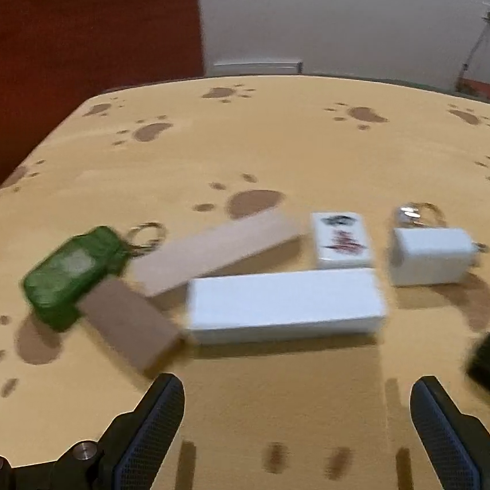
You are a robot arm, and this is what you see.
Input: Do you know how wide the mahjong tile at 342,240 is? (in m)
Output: 0.028
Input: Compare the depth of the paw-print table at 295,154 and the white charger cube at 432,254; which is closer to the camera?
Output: white charger cube
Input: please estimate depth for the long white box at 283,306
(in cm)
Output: 16.0
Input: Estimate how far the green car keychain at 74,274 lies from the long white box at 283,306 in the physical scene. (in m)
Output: 0.114
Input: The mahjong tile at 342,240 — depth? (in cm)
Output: 18.3
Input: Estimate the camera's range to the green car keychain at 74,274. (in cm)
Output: 16.3
